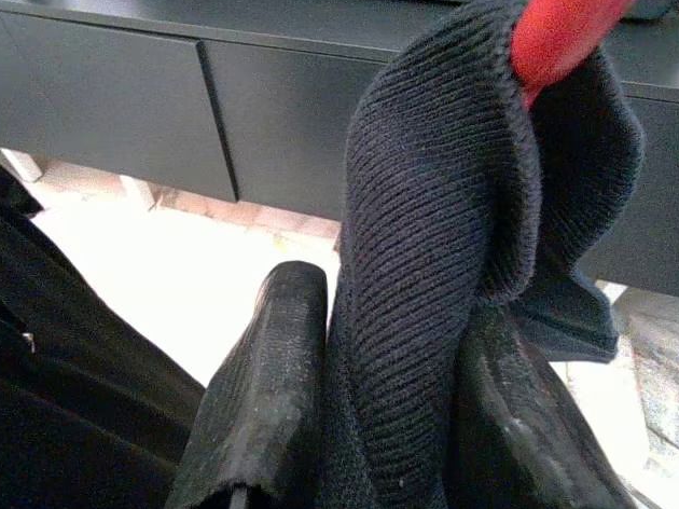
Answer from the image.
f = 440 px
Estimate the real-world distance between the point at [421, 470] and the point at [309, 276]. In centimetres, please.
I get 3.6 centimetres.

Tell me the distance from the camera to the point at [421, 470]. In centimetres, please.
About 6.4 centimetres from the camera.

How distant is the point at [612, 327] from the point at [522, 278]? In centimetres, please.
That's roughly 5.4 centimetres.

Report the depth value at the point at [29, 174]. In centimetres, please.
Close to 118.4 centimetres.

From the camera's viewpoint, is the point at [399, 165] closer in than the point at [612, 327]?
yes

